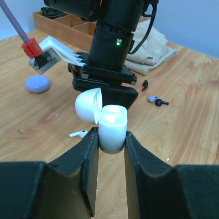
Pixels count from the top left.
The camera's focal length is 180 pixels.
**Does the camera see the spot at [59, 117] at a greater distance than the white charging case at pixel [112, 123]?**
yes

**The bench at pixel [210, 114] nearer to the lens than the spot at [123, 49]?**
no

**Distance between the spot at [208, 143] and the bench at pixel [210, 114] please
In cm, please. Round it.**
About 9 cm, straight-line.

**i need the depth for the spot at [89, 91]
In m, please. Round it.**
0.13 m or so.

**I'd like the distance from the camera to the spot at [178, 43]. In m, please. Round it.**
0.73 m from the camera.

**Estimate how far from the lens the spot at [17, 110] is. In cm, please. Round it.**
About 34 cm from the camera.

